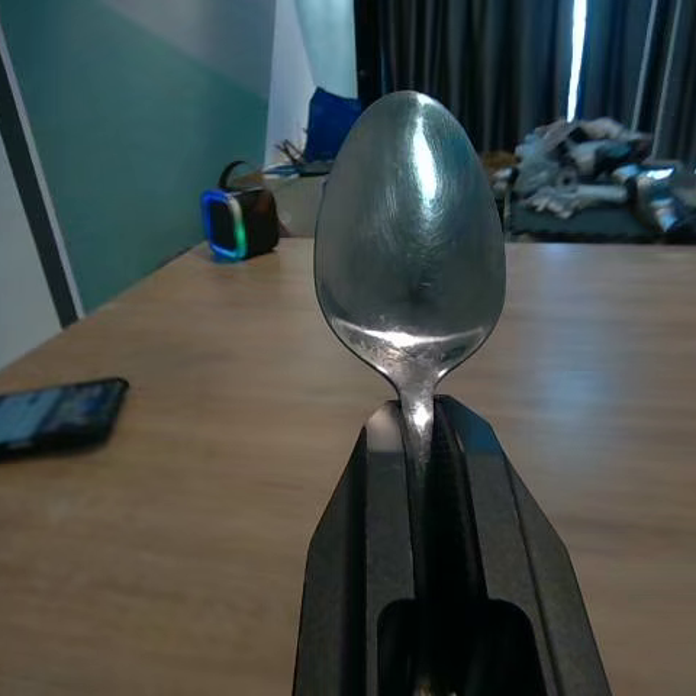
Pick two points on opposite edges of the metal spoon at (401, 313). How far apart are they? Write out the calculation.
True size ≈ 3.9 cm
Edges: (324, 313), (499, 313)
Size in the image = 499 − 324 = 175 px
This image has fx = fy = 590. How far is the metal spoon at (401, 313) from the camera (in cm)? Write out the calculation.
Distance = focal length × true size ÷ size in the image = 590 × 3.9 ÷ 175 = 13.1 cm
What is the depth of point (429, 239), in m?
0.121
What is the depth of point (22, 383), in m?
0.449
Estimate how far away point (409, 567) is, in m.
0.067
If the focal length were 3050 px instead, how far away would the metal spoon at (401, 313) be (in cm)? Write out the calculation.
Distance = focal length × true size ÷ size in the image = 3050 × 3.9 ÷ 175 = 68.0 cm
